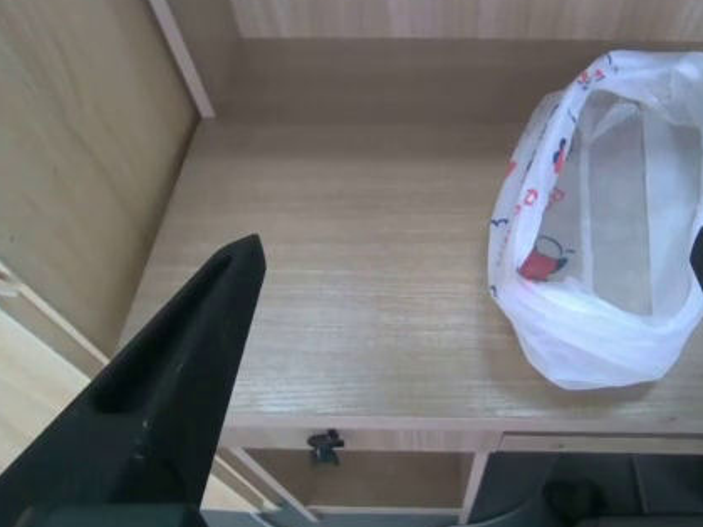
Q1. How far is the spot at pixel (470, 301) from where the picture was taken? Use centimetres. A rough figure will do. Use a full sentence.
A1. The estimated depth of the spot at pixel (470, 301) from the camera is 45 centimetres.

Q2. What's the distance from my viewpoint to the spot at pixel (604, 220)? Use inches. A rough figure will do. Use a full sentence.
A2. The depth of the spot at pixel (604, 220) is 19 inches.

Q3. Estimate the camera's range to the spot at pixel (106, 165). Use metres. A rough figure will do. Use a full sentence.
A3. The distance from the camera to the spot at pixel (106, 165) is 0.48 metres.

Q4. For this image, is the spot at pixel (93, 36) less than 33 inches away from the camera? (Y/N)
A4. Y

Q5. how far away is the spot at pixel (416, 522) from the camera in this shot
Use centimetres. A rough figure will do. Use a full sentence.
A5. Relative to the camera, the spot at pixel (416, 522) sits at a depth of 98 centimetres.

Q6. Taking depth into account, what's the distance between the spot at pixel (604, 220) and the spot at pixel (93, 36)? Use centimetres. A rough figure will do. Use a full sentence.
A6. As the crow flies, the spot at pixel (604, 220) to the spot at pixel (93, 36) is 44 centimetres.

